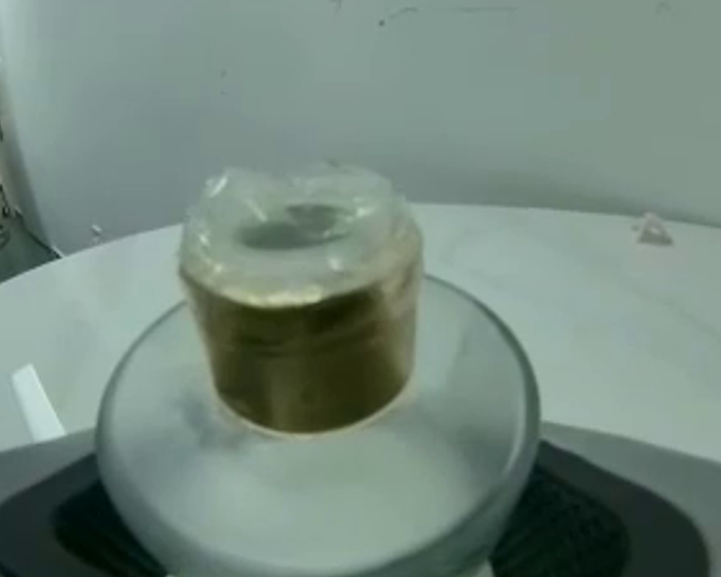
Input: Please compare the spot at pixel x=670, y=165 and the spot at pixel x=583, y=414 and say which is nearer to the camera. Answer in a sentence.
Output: That's the spot at pixel x=583, y=414.
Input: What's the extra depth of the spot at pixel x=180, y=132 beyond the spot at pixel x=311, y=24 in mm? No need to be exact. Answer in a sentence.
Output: Depth difference is 257 millimeters.
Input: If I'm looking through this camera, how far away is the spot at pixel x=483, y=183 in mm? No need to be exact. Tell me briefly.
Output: Somewhere near 385 millimeters.
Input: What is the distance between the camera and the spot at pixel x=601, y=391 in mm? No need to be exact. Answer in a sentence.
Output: The depth is 171 millimeters.
